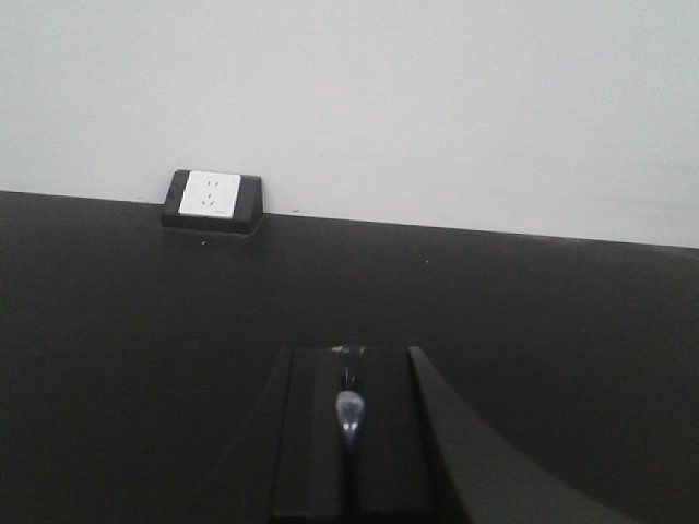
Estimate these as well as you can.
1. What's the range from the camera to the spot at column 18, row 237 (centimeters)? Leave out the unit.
79.7
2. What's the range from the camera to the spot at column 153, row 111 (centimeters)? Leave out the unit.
85.6
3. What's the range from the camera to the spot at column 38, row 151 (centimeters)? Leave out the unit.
90.2
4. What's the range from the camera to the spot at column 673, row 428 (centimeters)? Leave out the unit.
52.0
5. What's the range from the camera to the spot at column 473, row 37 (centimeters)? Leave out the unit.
76.8
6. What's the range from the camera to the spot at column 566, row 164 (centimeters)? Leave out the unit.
84.5
